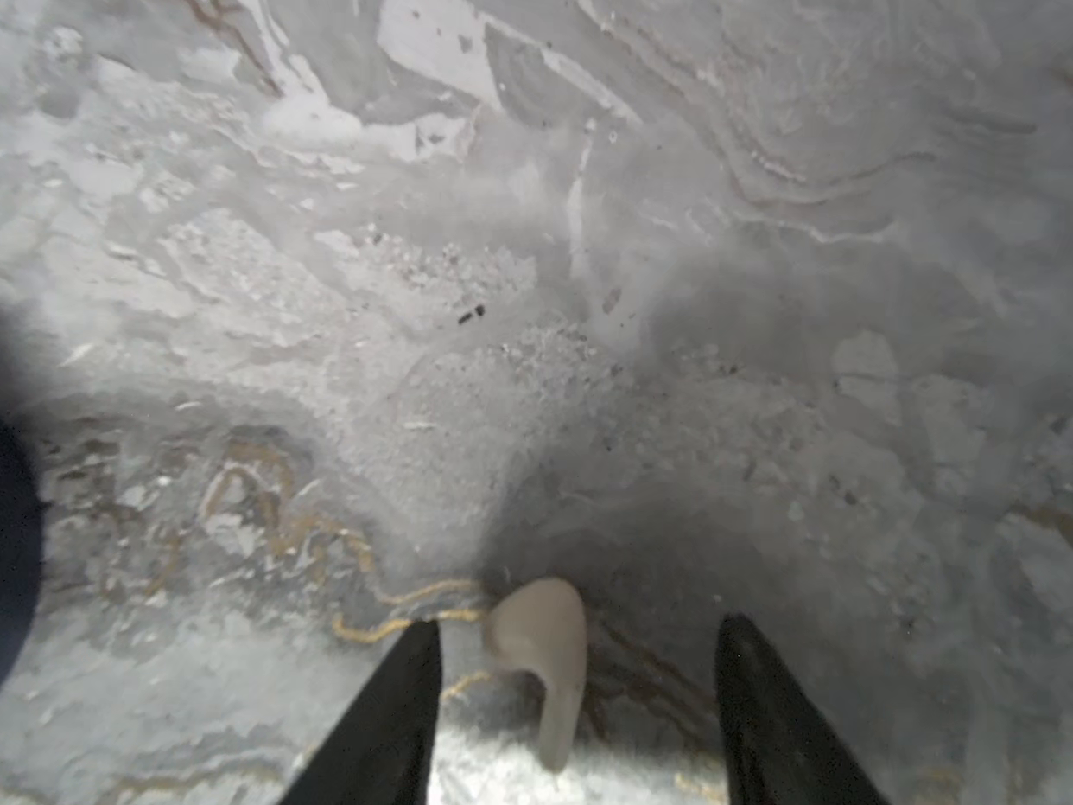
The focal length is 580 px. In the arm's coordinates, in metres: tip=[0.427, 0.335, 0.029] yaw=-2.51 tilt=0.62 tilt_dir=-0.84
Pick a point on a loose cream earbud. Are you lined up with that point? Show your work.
Loose cream earbud: at (535, 626)
Where the gripper would land if lowered straight down: (591, 629)
Gap right in the picture: about -0.010 m
Gap up in the picture: about 0.001 m
Picture right, in the arm's axes = (cos(yaw), sin(yaw)) = (cos(-2.51), sin(-2.51)) = (-0.807, -0.590)
Picture up, in the arm's axes = (-sin(yaw), cos(yaw)) = (0.590, -0.807)
Move = gap right * picture right + gap up * picture up = -0.010 * (-0.807, -0.590) + 0.001 * (0.590, -0.807) = (0.009, 0.005) m
New position = tip + move = (0.427, 0.335) + (0.009, 0.005) = (0.436, 0.340) m
Distance to move = sqrt(0.009^2 + 0.005^2) = 0.010 m
Lined up (within 0.02 m)? 0.010 < 0.02, so yes
